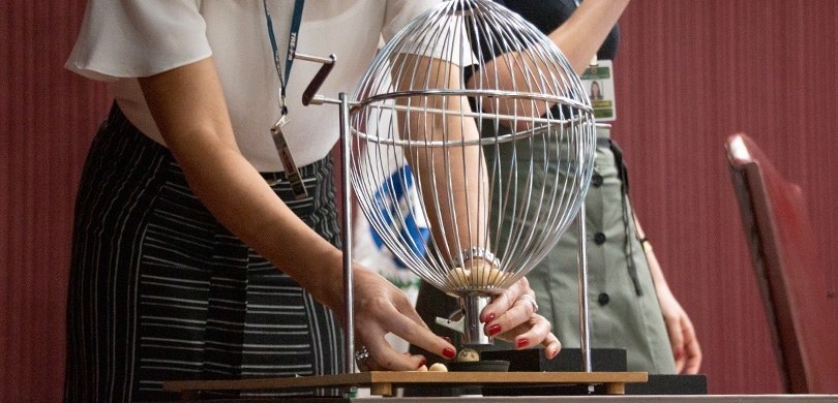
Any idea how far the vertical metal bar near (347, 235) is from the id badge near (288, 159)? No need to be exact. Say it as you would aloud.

Twenty centimetres.

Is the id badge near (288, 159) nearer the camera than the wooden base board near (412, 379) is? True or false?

False.

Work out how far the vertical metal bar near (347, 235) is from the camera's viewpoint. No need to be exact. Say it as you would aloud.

One hundred eighty-three centimetres.

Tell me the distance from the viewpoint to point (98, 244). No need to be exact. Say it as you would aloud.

Two hundred forty-three centimetres.

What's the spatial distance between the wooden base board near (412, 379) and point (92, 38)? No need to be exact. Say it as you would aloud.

Seventy-three centimetres.

